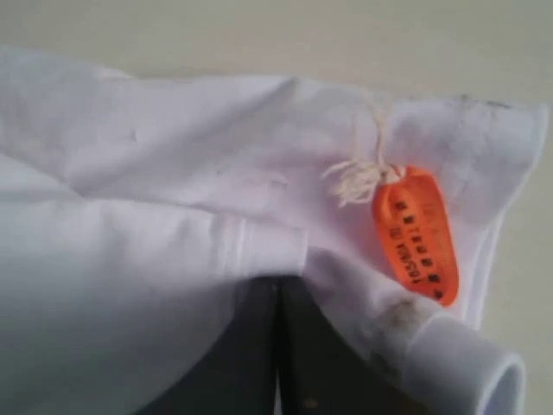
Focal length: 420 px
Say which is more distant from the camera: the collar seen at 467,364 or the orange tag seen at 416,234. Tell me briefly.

The orange tag, by depth.

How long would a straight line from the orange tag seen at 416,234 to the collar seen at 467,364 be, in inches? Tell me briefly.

Just about 1.3 in.

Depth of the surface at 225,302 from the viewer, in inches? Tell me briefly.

That's 4.6 in.

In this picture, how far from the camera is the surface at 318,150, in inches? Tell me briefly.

Its depth is about 4.7 in.

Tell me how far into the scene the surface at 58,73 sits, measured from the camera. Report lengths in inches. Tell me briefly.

5.1 in.

